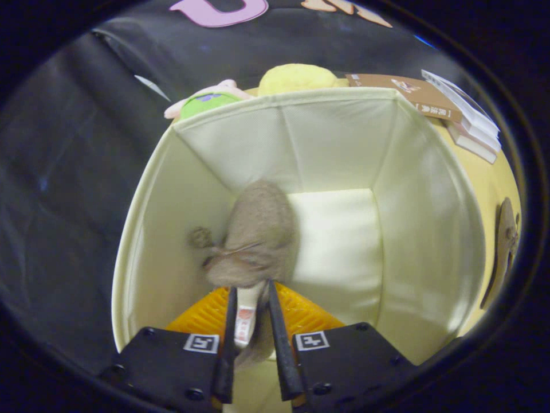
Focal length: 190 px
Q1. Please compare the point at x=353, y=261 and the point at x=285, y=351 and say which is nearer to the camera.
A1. The point at x=285, y=351.

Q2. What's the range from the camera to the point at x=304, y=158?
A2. 0.175 m.

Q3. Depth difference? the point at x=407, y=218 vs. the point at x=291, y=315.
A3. 0.040 m.

